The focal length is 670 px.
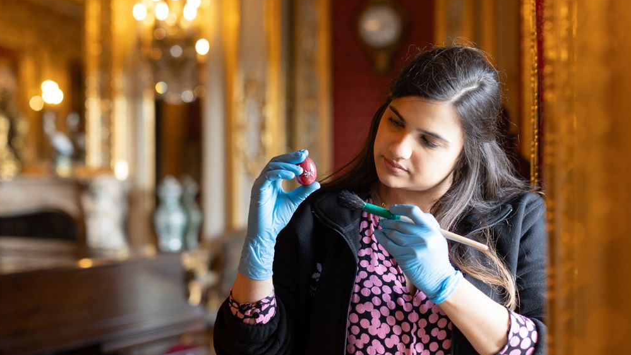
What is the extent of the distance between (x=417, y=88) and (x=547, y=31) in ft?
1.77

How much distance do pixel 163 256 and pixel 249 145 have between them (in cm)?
258

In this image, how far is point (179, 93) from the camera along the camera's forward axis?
5632 mm

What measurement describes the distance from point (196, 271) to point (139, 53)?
199 cm

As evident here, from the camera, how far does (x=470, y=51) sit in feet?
4.06

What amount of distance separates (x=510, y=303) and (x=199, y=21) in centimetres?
491

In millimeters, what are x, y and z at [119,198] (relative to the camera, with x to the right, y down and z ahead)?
(-1689, 183, 5788)

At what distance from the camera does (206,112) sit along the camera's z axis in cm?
572

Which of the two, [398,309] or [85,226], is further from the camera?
[85,226]

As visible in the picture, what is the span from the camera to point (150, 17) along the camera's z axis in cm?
563

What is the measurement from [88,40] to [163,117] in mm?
918

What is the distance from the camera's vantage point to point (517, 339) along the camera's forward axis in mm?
1046

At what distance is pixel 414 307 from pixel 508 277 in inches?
6.5

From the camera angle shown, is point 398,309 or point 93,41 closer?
point 398,309

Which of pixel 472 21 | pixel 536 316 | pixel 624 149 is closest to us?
pixel 624 149

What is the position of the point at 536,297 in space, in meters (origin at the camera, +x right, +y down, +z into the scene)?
(0.38, 0.21, 1.15)

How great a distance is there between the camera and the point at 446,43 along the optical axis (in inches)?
210

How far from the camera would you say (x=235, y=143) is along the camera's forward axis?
5684 millimetres

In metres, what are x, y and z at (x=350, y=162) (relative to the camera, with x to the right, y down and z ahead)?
(0.07, -0.03, 1.35)

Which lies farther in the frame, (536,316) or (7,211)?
(7,211)

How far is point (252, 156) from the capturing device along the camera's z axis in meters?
5.70

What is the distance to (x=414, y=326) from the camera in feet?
3.70

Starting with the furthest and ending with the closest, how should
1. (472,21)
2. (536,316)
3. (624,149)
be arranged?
(472,21), (536,316), (624,149)
